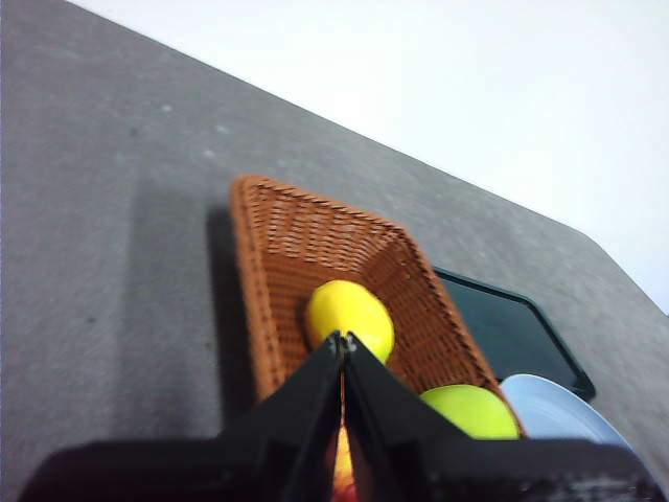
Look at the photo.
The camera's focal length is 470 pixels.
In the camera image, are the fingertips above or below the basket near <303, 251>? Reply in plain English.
The fingertips appear below the basket near <303, 251> in the camera image.
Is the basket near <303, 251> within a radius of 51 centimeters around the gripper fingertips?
yes
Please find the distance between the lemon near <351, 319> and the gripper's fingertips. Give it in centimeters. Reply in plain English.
Straight-line range from the fingertips to the lemon near <351, 319>: 19.0 centimeters.
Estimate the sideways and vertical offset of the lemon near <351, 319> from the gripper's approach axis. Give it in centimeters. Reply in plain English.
Aligning the claw with the lemon near <351, 319> in the end effector's frame takes 0.6 centimeters right and 8.4 centimeters down.
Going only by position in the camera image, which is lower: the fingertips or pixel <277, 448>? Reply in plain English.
In the camera image, pixel <277, 448> appears lower than the fingertips.
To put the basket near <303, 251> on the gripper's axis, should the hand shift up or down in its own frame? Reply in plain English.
In gripper coordinates, the vertical direction toward the basket near <303, 251> is down.
